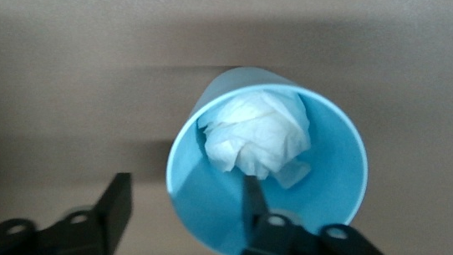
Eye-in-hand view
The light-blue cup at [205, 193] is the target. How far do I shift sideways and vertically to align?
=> 0.4 inches right, 0.3 inches up
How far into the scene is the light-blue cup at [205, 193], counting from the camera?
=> ~6.1 inches
